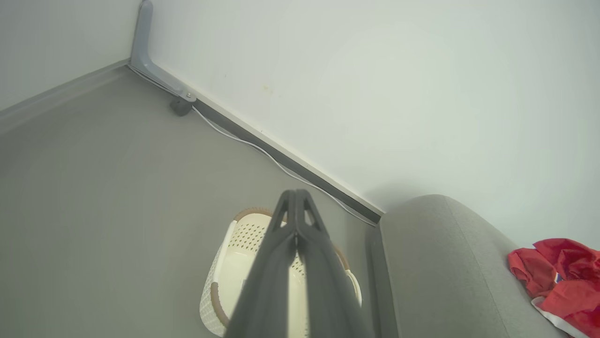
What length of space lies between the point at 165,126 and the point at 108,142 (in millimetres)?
151

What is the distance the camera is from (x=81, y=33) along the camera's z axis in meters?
0.45

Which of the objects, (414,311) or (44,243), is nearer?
(44,243)

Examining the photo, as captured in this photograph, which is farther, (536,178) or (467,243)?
(536,178)

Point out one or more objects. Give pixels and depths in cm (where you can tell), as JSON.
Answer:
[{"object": "basket", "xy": [234, 267], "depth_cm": 51.0}, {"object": "clothing", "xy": [562, 276]}, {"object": "seat", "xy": [446, 263], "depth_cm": 52.8}]

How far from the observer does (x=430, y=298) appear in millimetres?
507

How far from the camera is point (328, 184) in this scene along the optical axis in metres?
0.90

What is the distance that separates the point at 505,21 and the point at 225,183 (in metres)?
0.80

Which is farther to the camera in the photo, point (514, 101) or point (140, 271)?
point (514, 101)

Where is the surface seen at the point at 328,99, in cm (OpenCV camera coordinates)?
(8.8, -19.1, 68.7)

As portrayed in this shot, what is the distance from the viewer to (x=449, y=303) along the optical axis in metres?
0.47

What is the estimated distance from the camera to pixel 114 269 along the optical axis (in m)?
0.40

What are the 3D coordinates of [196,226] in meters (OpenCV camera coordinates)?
(-0.241, 0.145, 0.534)

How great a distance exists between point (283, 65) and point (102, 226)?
0.56 m

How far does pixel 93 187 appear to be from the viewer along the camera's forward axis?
0.46m

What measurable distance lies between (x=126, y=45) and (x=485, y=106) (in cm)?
99.0

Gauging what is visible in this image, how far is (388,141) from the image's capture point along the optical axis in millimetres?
743

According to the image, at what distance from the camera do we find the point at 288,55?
2.047 ft
